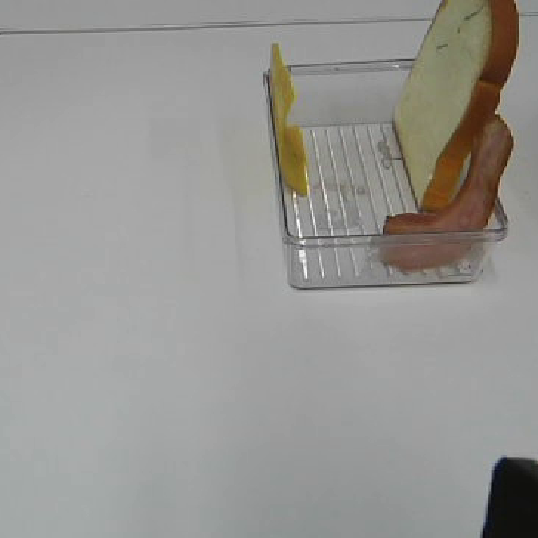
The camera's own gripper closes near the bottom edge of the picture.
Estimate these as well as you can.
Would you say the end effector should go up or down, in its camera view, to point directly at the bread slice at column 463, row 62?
up
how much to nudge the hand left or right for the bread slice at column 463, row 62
17.3 cm right
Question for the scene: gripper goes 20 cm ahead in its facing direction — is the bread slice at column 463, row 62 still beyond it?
yes
